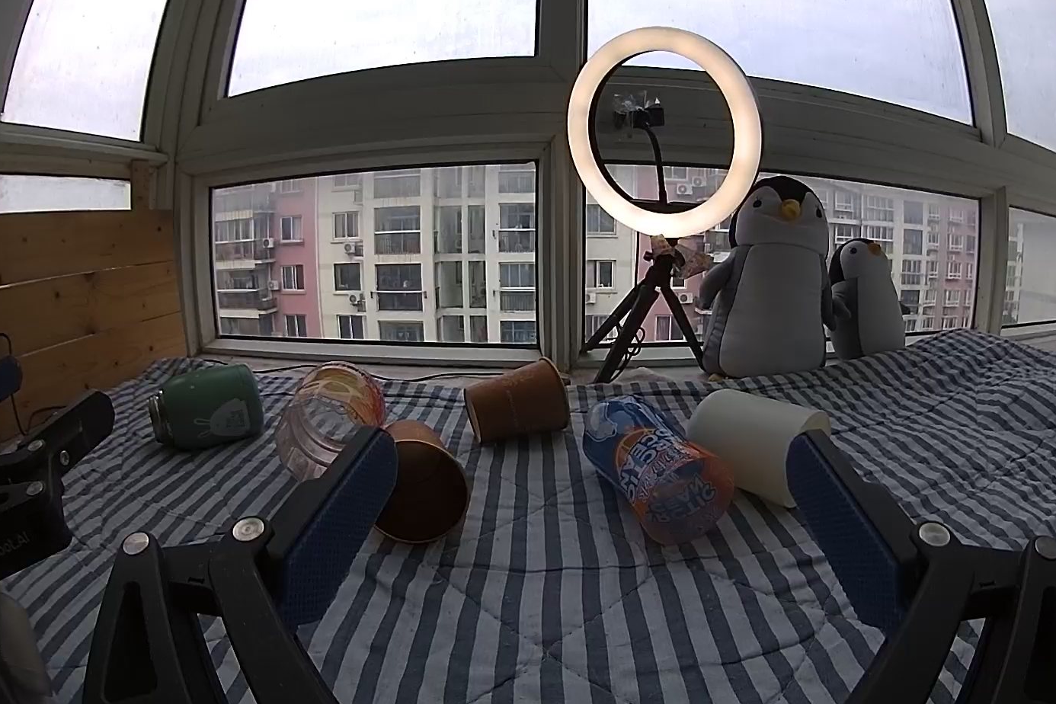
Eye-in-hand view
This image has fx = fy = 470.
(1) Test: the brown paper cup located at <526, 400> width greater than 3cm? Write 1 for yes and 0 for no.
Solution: 1
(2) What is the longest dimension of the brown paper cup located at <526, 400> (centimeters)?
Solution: close to 9.3cm
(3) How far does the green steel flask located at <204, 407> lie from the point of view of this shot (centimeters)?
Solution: Roughly 32.8cm from the viewpoint.
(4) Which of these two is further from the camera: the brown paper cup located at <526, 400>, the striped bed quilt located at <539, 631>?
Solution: The farther one is the brown paper cup.
